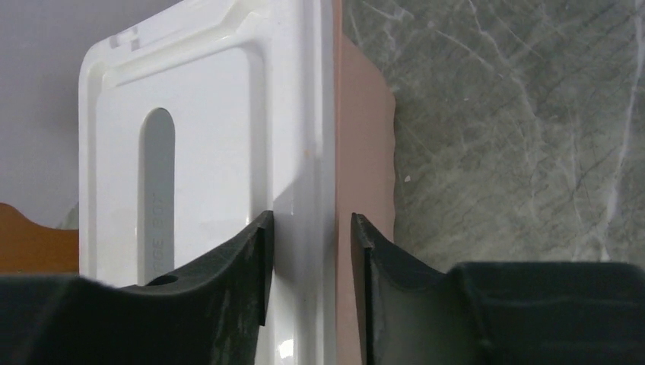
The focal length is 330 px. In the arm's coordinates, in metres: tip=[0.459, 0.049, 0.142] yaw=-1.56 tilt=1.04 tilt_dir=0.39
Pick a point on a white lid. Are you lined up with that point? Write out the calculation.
White lid: pixel (216, 71)
Spot straight below the gripper: (315, 222)
Offset right in the image ≈ -0.042 m
Offset up in the image ≈ 0.071 m
Image right, in the arm's axes = (cos(yaw), sin(yaw)) = (cos(-1.56), sin(-1.56)) = (0.011, -1.000)
Image up, in the arm's axes = (-sin(yaw), cos(yaw)) = (1.000, 0.011)
Move = offset right · image right + offset up · image up = -0.042 · (0.011, -1.000) + 0.071 · (1.000, 0.011) = (0.071, 0.043) m
New position = tip + move = (0.459, 0.049) + (0.071, 0.043) = (0.530, 0.092) m
Length of the move = √(0.071² + 0.043²) = 0.083 m
Lined up (within 0.02 m)? 0.083 ≥ 0.02, so no
